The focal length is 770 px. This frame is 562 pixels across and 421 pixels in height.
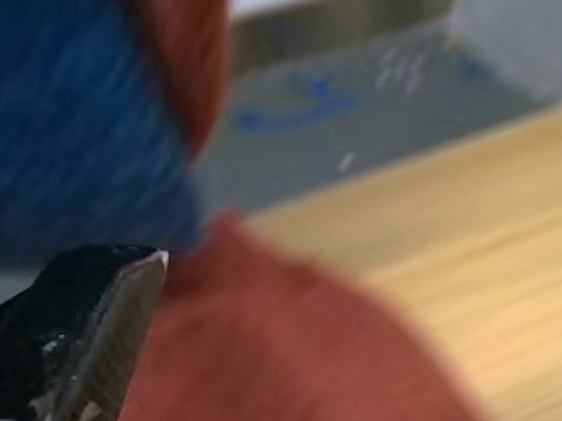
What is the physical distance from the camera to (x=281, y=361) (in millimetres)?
133

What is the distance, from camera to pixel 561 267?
15.7cm

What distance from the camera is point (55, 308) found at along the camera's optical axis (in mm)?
78

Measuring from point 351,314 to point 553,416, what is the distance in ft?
0.14

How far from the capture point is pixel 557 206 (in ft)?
0.55

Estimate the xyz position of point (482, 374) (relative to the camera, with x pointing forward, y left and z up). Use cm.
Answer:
(14.1, -3.8, -3.1)

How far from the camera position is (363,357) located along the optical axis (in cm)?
13.8

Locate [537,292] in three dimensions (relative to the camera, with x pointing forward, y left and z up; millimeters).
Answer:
(153, -53, -17)

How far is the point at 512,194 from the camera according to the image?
0.17 metres

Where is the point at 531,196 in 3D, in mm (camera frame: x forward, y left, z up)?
(171, -56, 3)

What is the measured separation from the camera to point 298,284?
15.0 cm

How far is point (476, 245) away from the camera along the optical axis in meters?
0.16

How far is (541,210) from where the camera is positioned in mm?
168

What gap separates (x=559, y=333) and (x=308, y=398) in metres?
0.05

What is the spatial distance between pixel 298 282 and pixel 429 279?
2.9cm

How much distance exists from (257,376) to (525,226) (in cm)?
7.2
